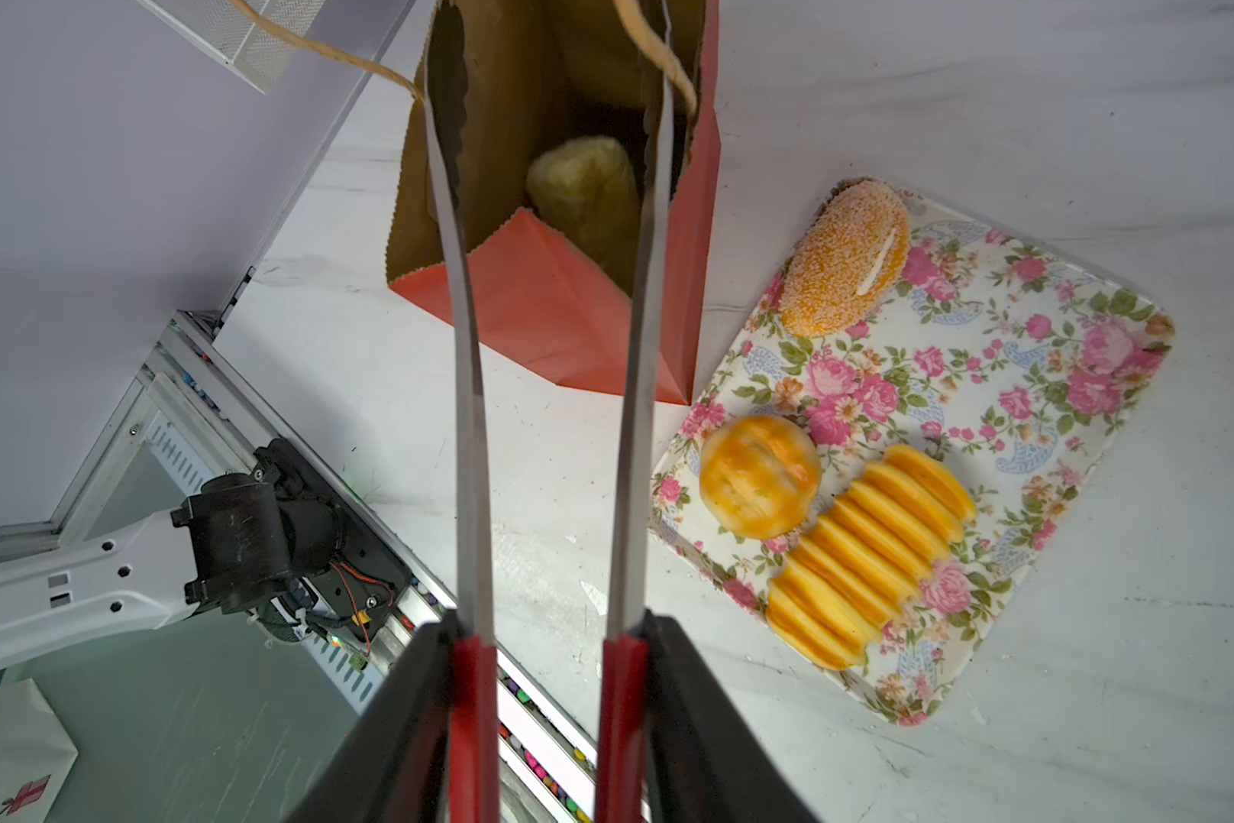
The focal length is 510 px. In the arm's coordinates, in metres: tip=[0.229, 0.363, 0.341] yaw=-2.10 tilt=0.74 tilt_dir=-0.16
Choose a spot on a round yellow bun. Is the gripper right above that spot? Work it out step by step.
Round yellow bun: pixel (758, 458)
Spot straight below the gripper: (678, 519)
Error right in the picture ≈ 0.057 m
Error up in the picture ≈ 0.041 m
Picture right, in the arm's axes = (cos(yaw), sin(yaw)) = (cos(-2.10), sin(-2.10)) = (-0.505, -0.863)
Picture up, in the arm's axes = (-sin(yaw), cos(yaw)) = (0.863, -0.505)
Move = error right × picture right + error up × picture up = 0.057 × (-0.505, -0.863) + 0.041 × (0.863, -0.505) = (0.007, -0.070) m
New position = tip + move = (0.229, 0.363) + (0.007, -0.070) = (0.236, 0.293) m
Distance to move = √(0.007² + (-0.070)²) = 0.070 m
Lined up (within 0.02 m)? 0.070 ≥ 0.02, so no
